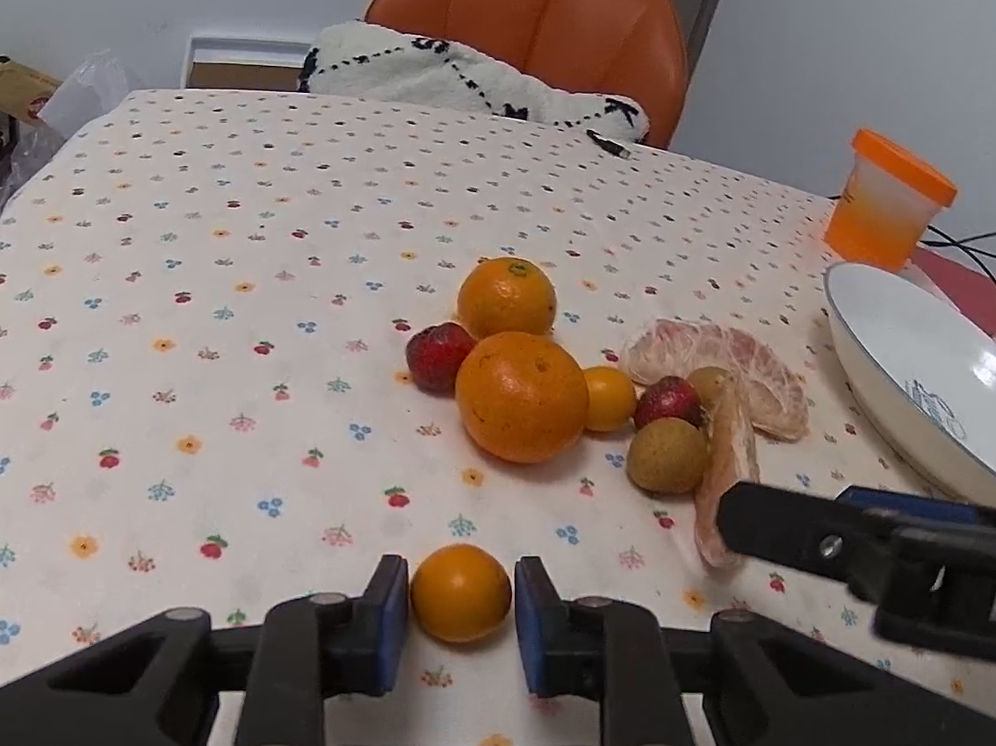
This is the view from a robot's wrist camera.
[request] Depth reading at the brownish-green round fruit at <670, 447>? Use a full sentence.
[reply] The distance from the camera to the brownish-green round fruit at <670, 447> is 21cm.
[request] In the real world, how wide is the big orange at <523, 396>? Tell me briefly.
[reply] Edge to edge, the big orange at <523, 396> spans 4cm.
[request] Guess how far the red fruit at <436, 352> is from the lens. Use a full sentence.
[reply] Looking through the camera, the red fruit at <436, 352> is about 22cm away.
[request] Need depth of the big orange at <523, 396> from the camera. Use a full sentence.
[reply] Judging by eye, the big orange at <523, 396> is 19cm from the camera.
